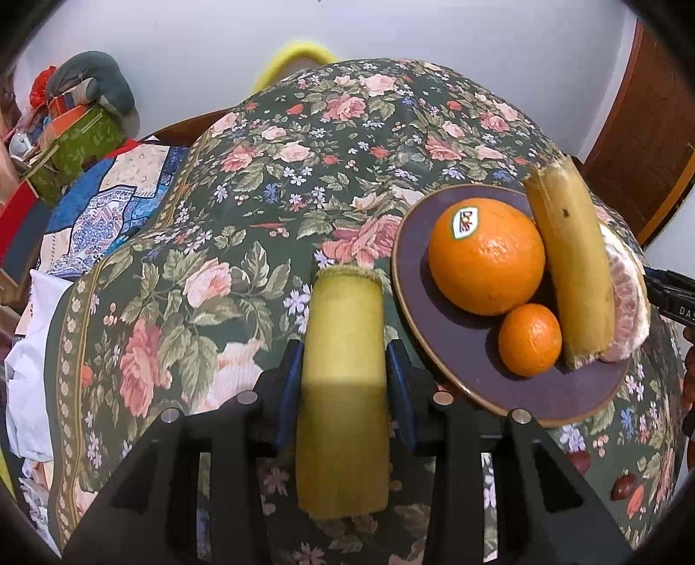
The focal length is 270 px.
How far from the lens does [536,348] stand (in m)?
0.099

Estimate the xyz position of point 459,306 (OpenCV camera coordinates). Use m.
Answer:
(0.057, 0.013, 0.127)

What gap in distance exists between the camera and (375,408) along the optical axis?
0.088 metres

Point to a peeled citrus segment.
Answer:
(630,296)

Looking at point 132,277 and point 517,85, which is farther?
point 517,85

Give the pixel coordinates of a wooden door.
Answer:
(643, 144)

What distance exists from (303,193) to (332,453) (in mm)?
224

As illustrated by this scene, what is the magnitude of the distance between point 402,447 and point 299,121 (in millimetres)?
392

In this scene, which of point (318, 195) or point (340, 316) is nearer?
point (340, 316)

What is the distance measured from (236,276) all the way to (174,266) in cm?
5.0

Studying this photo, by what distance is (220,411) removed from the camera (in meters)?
0.065

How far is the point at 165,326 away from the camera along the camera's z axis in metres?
0.121

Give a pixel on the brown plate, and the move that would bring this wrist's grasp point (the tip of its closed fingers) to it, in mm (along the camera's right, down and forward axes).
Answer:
(543, 391), offset (104, 25, -26)

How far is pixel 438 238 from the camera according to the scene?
0.421 feet

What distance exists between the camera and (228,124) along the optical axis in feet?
1.165

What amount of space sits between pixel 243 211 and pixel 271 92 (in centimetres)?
28.0

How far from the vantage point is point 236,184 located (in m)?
0.256

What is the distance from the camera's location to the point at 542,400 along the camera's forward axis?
0.100 m

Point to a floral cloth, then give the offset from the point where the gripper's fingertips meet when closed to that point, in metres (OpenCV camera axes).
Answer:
(226,244), offset (-0.079, -0.058, 0.031)

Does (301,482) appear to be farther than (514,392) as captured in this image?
No

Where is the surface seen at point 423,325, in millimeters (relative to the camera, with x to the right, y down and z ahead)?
(36, 22, 124)
